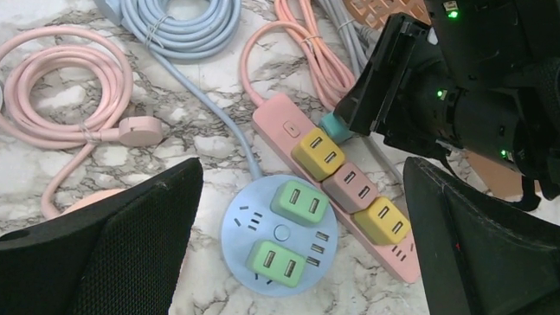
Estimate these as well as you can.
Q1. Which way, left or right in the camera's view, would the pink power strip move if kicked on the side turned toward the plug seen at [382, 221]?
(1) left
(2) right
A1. (1)

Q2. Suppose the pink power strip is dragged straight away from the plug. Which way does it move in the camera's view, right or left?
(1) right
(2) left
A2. (2)

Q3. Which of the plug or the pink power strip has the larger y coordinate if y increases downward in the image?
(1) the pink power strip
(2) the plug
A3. (2)

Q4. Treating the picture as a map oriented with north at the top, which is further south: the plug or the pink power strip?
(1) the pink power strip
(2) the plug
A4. (2)

